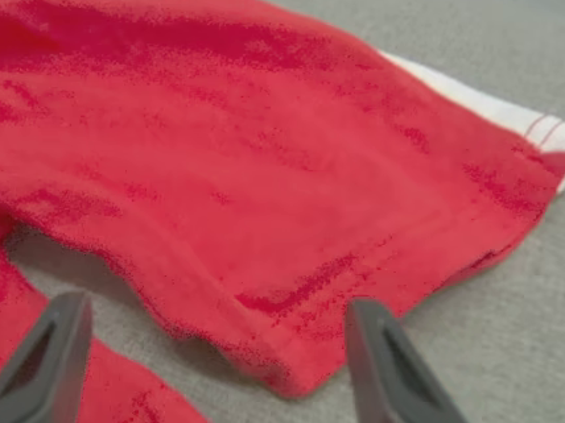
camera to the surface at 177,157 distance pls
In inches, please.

8 in

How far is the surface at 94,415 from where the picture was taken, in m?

0.14 m

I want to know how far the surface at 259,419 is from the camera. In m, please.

0.14 m

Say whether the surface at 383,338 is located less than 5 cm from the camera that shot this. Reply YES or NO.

NO

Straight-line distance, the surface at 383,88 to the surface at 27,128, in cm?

11 cm

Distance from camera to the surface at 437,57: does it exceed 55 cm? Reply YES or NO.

NO

